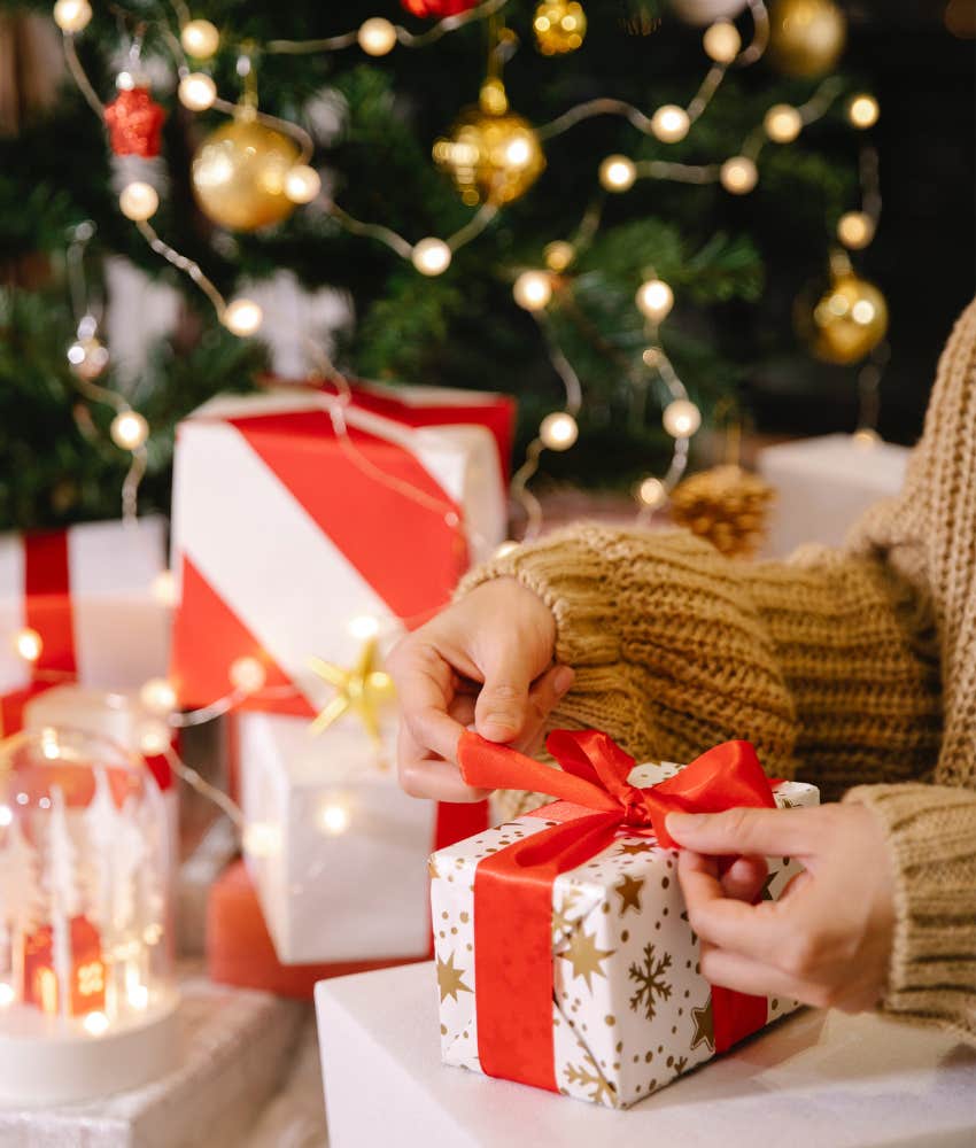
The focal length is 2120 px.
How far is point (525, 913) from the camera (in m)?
0.99
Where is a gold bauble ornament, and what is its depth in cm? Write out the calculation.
Location: (492, 150)
Edge pixels: (488, 80), (495, 203)
Apparent span = √((495 − 488)² + (203 − 80)²) = 123 px
True span ≈ 9.1 cm
Distance from the camera = focal length × true span / apparent span = 2120 × 9.1 / 123 = 156.8 cm
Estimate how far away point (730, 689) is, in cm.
115.6
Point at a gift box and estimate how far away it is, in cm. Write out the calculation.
Location: (589, 924)
Edge pixels: (541, 1086), (630, 759)
Apparent span = √((630 − 541)² + (1086 − 759)²) = 339 px
True span ≈ 16.0 cm
Distance from the camera = focal length × true span / apparent span = 2120 × 16.0 / 339 = 100.1 cm
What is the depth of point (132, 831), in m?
1.39
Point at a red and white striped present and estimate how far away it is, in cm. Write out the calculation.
Location: (325, 528)
Edge pixels: (173, 635), (511, 401)
Apparent span = √((511 − 173)² + (635 − 401)²) = 411 px
True span ≈ 29.2 cm
Distance from the camera = focal length × true span / apparent span = 2120 × 29.2 / 411 = 150.6 cm
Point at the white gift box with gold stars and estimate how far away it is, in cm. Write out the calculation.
Location: (598, 956)
Edge pixels: (436, 967), (795, 1001)
Apparent span = √((795 − 436)² + (1001 − 967)²) = 361 px
True span ≈ 16.8 cm
Distance from the camera = focal length × true span / apparent span = 2120 × 16.8 / 361 = 98.7 cm
